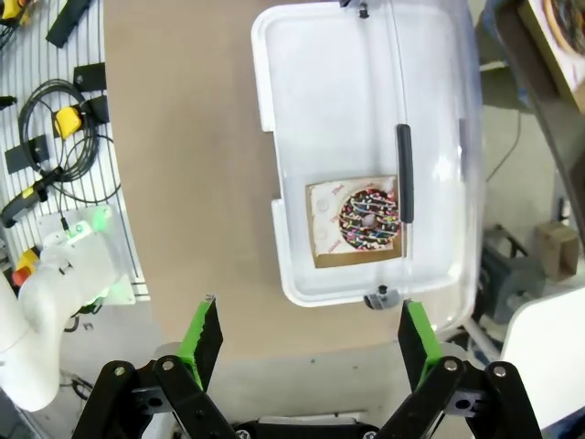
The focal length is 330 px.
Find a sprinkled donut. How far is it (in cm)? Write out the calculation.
Position in the image: (368, 215)
Endpoints: (367, 189), (371, 250)
Span in the image = √((371 - 367)² + (250 - 189)²) = 61 px
Real span ≈ 8.9 cm
Depth = focal length × real span / span in the image = 330 × 8.9 / 61 = 48.1 cm
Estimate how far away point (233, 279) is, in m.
0.534
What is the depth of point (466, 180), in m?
0.471
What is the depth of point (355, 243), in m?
0.480
